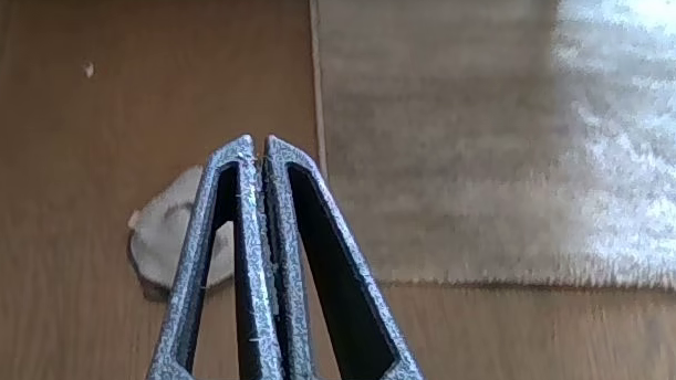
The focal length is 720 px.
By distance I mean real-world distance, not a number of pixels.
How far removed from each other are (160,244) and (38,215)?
15.7 cm

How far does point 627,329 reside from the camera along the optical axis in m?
0.84

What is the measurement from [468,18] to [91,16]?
0.49m

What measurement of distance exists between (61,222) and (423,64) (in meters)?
0.49

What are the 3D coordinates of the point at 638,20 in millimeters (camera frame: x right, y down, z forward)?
(384, -223, 1048)

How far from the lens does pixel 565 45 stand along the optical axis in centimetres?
100.4

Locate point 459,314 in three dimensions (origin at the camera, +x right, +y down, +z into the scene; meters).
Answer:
(0.123, 0.133, 0.807)

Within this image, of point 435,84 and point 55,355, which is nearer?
point 55,355

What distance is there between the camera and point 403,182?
86.0 centimetres

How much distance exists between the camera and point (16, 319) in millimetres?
700

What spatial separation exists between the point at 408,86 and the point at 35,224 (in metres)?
0.48

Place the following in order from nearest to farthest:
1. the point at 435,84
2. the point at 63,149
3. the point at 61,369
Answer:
the point at 61,369 < the point at 63,149 < the point at 435,84

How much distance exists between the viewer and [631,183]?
3.009 ft

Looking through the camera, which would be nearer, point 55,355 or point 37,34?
point 55,355

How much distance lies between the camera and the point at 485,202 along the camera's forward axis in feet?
2.85

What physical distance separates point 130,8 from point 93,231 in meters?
0.32

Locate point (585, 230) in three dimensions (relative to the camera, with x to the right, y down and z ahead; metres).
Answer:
(0.267, 0.046, 0.875)

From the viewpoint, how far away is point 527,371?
0.79m

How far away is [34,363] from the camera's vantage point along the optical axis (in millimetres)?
684

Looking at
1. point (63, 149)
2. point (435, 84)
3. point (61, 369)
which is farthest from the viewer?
point (435, 84)

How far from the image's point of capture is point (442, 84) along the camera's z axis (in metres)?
0.94

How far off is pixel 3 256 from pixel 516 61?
0.67m
